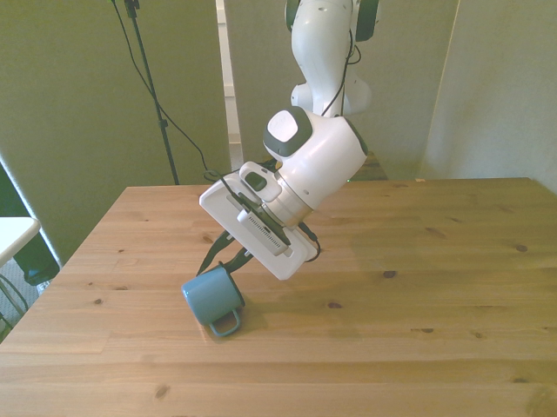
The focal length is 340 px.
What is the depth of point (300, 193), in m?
0.504
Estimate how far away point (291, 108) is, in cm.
55.4
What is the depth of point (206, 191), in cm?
52.6
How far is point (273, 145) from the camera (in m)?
0.543
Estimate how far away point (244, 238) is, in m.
0.547
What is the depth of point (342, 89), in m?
0.674
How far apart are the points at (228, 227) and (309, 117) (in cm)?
21.6
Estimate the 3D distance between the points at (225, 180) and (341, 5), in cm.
39.5
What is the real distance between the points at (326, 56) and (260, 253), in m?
0.380
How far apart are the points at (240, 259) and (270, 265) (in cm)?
5.0
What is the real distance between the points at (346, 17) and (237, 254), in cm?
47.8
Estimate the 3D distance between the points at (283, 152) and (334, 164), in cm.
8.5
